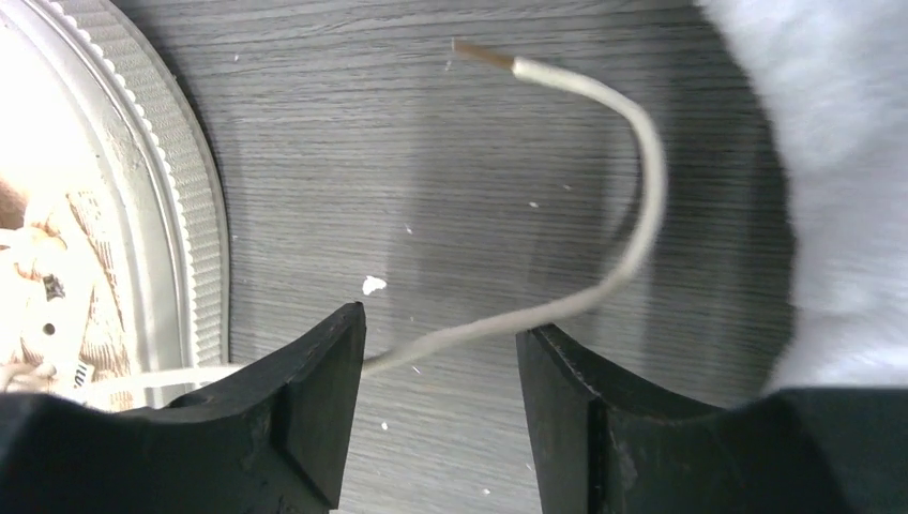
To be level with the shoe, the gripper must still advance 0.014 m.
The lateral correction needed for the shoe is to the left.
